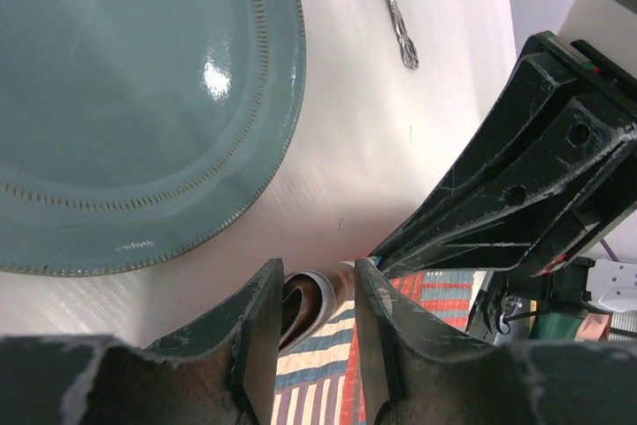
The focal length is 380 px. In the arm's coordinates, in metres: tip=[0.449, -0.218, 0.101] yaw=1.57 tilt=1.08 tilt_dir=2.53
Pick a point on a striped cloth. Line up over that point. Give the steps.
Striped cloth: at (318, 380)
Going straight down, the gripper lands at: (199, 240)
Error right in the image ~ 0.098 m
Error up in the image ~ -0.120 m
Image right, in the arm's axes = (cos(yaw), sin(yaw)) = (cos(1.57), sin(1.57)) = (0.001, 1.000)
Image up, in the arm's axes = (-sin(yaw), cos(yaw)) = (-1.000, 0.001)
Move = error right * image right + error up * image up = 0.098 * (0.001, 1.000) + (-0.120) * (-1.000, 0.001) = (0.120, 0.098) m
New position = tip + move = (0.449, -0.218) + (0.120, 0.098) = (0.569, -0.120) m
Distance to move = sqrt(0.120**2 + 0.098**2) = 0.155 m
Lined up before the move (within 0.02 m)? 0.155 >= 0.02, so no
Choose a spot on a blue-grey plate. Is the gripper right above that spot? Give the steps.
Blue-grey plate: at (122, 101)
Going straight down, the gripper lands at: (199, 240)
Error right in the image ~ -0.042 m
Error up in the image ~ 0.067 m
Image right, in the arm's axes = (cos(yaw), sin(yaw)) = (cos(1.57), sin(1.57)) = (0.001, 1.000)
Image up, in the arm's axes = (-sin(yaw), cos(yaw)) = (-1.000, 0.001)
Move = error right * image right + error up * image up = -0.042 * (0.001, 1.000) + 0.067 * (-1.000, 0.001) = (-0.067, -0.042) m
New position = tip + move = (0.449, -0.218) + (-0.067, -0.042) = (0.382, -0.260) m
Distance to move = sqrt((-0.067)**2 + (-0.042)**2) = 0.079 m
Lined up (within 0.02 m)? 0.079 >= 0.02, so no
